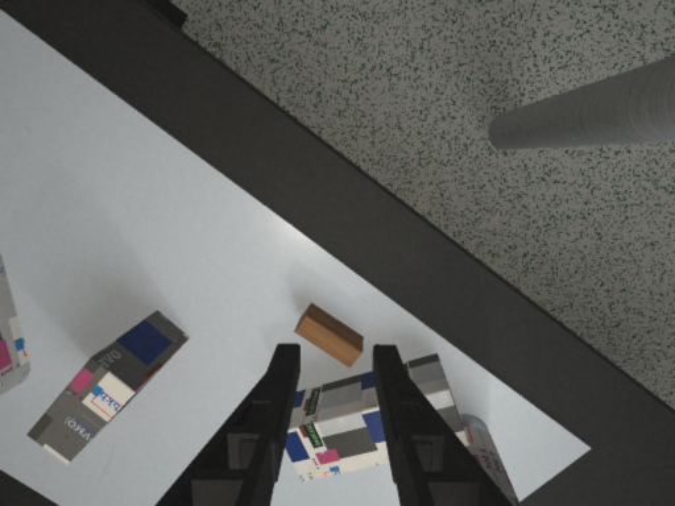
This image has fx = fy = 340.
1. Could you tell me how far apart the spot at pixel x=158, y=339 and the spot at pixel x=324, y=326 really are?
138 mm
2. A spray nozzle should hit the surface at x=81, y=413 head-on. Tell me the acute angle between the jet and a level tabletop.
90 deg
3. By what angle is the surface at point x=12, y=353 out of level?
90 deg
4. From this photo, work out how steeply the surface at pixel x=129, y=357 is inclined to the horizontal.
90 deg
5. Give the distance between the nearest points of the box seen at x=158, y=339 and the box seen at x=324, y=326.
103 mm
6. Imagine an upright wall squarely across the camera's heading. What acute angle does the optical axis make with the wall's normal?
73 deg
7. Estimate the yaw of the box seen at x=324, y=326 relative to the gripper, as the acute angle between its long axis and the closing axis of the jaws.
33 deg
